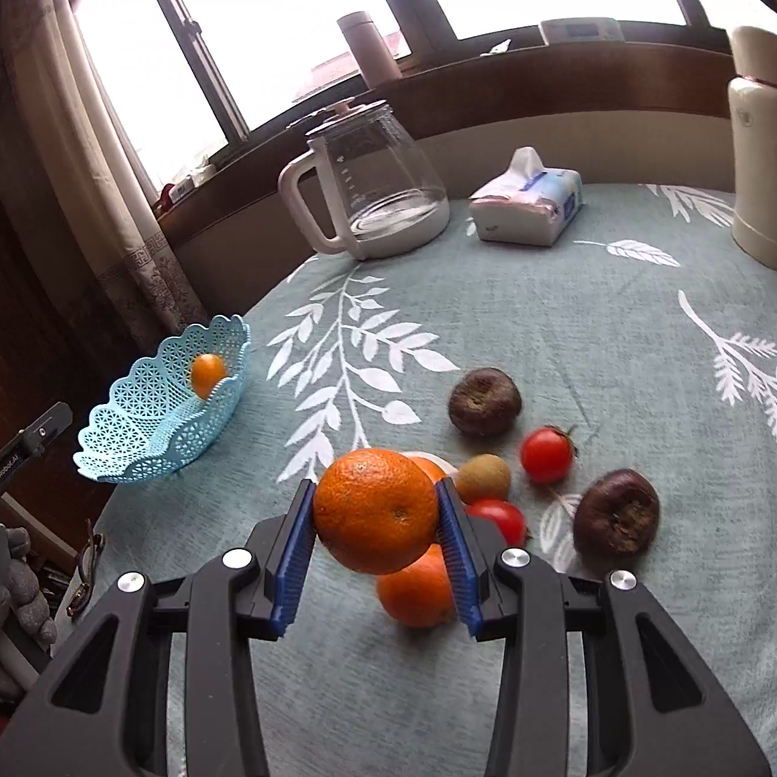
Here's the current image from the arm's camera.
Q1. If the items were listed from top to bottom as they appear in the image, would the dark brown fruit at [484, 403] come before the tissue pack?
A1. No.

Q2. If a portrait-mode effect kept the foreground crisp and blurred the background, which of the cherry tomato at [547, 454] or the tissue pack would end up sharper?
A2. The cherry tomato.

